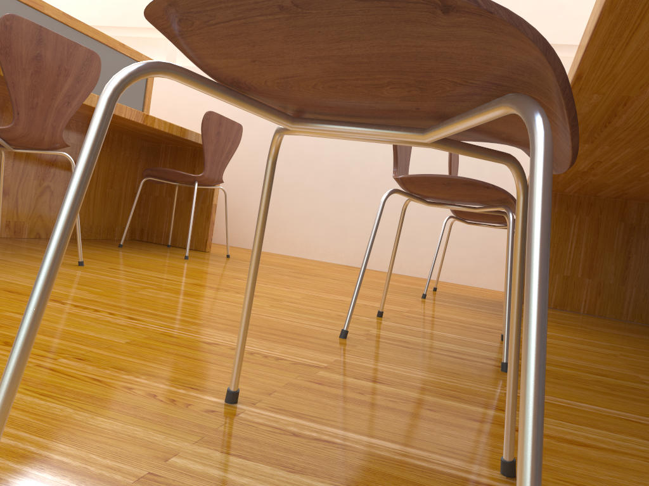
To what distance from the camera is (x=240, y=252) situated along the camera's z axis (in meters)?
3.38

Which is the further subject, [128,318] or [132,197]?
[132,197]

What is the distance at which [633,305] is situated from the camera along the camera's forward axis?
2.60m

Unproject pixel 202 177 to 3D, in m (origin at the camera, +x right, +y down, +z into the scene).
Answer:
(-0.58, -0.31, 2.65)

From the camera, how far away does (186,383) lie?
0.81 meters

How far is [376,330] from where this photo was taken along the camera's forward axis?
145 cm

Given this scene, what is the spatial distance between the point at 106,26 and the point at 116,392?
4129 mm

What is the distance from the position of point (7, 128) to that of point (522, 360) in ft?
5.38

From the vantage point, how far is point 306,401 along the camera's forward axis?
809mm

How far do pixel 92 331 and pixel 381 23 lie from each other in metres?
0.89

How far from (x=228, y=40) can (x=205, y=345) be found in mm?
771

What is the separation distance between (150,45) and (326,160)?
1795mm

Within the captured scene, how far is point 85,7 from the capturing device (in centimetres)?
424

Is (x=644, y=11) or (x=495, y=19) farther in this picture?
(x=644, y=11)

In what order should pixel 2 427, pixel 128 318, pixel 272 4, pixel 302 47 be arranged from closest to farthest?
1. pixel 272 4
2. pixel 302 47
3. pixel 2 427
4. pixel 128 318

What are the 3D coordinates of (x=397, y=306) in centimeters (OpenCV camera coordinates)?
(26, 22, 198)

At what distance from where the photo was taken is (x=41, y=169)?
8.13 ft

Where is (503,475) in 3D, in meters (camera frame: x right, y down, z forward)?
(0.21, 0.27, 0.65)

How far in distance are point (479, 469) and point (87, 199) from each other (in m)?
2.56

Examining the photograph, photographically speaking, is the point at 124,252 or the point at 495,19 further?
the point at 124,252

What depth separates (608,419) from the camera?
940 millimetres

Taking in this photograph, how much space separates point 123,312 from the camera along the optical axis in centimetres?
122

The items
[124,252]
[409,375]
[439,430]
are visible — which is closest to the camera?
[439,430]
